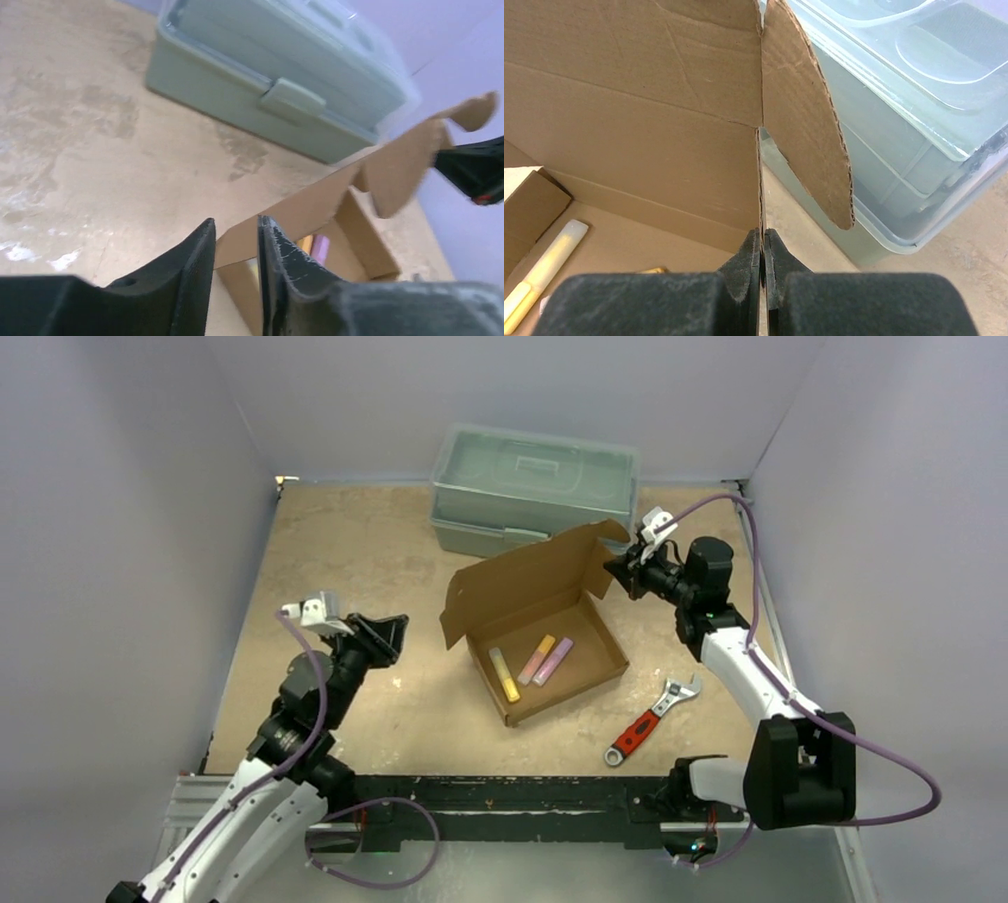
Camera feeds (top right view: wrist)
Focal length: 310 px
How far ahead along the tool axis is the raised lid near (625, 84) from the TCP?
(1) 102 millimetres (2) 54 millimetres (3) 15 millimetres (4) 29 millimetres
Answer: 4
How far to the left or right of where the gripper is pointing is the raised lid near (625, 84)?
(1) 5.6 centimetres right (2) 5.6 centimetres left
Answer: 2
